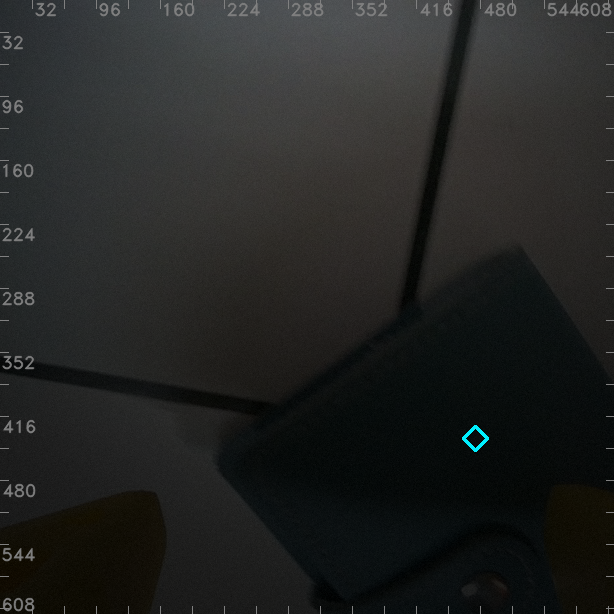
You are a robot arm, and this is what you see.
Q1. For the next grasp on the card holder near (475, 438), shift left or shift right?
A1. right

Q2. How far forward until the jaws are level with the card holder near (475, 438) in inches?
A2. 0.8 in

